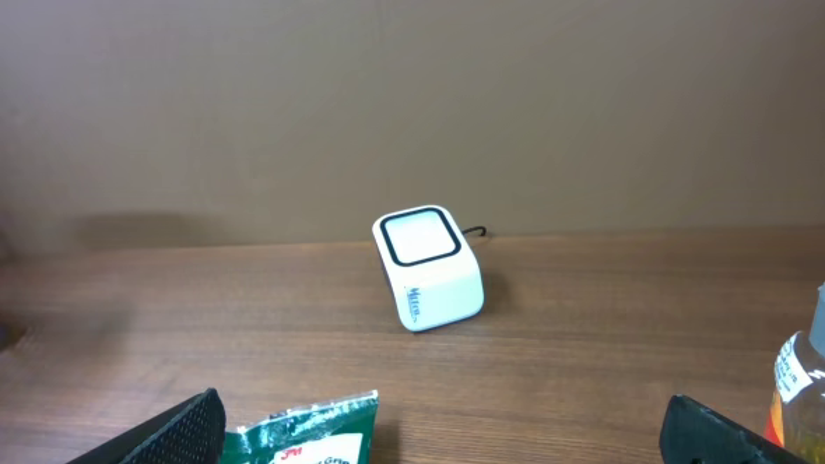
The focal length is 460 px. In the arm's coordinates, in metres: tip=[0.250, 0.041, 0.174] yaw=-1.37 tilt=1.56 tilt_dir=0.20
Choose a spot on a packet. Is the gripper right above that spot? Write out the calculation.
Packet: at (297, 456)
Going straight down, the gripper lands: below the image
Error right in the image: about -0.118 m
Error up in the image: about 0.139 m
Image right, in the arm's axes = (cos(yaw), sin(yaw)) = (cos(-1.37), sin(-1.37)) = (0.199, -0.980)
Image up, in the arm's axes = (-sin(yaw), cos(yaw)) = (0.980, 0.199)
Move = error right * image right + error up * image up = -0.118 * (0.199, -0.980) + 0.139 * (0.980, 0.199) = (0.113, 0.143) m
Target = tip + move = (0.250, 0.041) + (0.113, 0.143) = (0.363, 0.184) m
Length of the move = sqrt(0.113^2 + 0.143^2) = 0.182 m
Lined up (within 0.02 m)? 0.182 >= 0.02, so no
